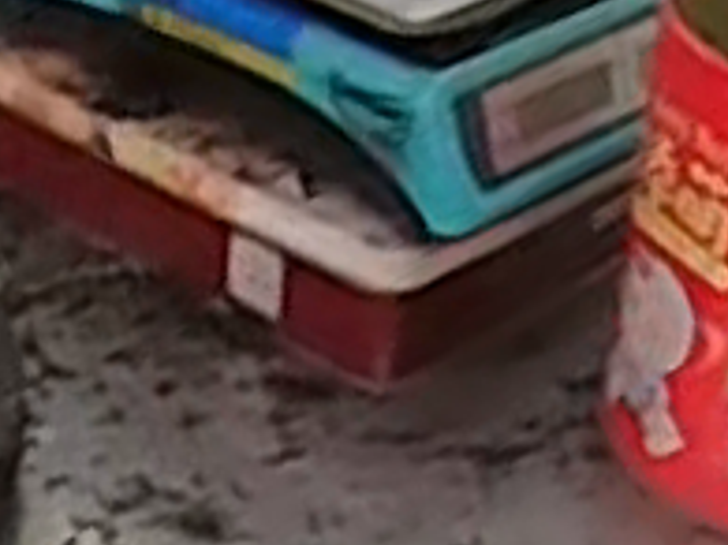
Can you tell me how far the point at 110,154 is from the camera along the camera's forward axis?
3.204ft

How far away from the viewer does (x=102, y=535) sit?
82.7 cm

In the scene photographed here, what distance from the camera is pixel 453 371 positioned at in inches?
36.97

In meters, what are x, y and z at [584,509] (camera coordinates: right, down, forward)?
(0.085, 0.092, 0.867)

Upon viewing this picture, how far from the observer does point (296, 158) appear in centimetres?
95.9

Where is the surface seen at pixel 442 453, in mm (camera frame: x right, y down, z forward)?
(31, 73, 895)

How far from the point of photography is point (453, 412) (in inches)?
36.23

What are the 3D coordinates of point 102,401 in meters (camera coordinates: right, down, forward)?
(-0.107, 0.053, 0.908)

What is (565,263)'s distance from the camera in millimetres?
982

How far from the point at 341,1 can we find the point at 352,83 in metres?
0.034

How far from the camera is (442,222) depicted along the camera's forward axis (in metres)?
0.889

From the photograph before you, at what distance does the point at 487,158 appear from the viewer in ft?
2.916

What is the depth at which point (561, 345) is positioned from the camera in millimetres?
956

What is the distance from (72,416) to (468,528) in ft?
0.553

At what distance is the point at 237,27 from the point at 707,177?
222 mm
